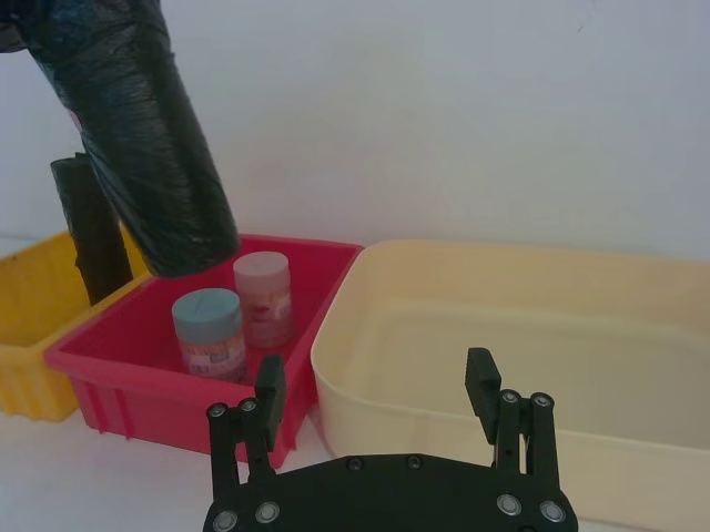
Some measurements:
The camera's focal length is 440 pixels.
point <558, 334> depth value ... 42.6cm.
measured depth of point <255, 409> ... 14.3cm.
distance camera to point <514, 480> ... 10.7cm.
